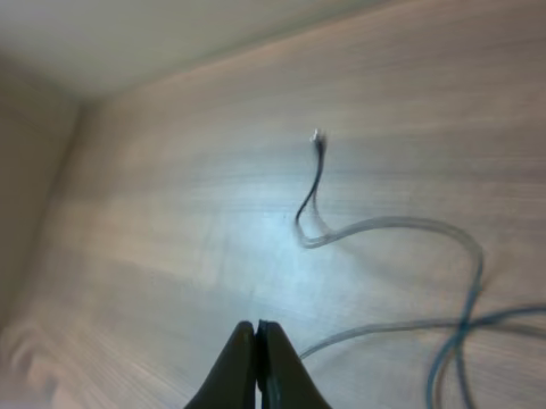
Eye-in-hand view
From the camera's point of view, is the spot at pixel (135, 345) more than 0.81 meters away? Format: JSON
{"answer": false}

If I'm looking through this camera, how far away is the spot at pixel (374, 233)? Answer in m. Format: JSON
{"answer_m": 0.379}

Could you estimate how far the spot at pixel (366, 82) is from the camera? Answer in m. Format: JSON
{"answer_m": 0.444}

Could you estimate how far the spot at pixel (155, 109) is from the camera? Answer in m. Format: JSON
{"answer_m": 0.728}

